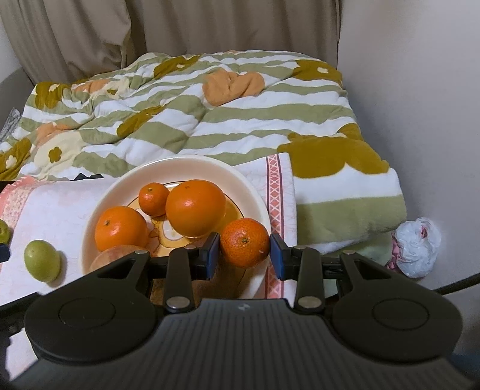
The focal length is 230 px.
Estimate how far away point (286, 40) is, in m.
1.07
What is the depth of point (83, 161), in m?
0.60
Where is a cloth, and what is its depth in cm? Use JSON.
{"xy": [57, 204], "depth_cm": 27.1}
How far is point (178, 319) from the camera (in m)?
0.05
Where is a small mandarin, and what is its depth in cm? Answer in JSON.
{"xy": [154, 199], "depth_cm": 22.2}
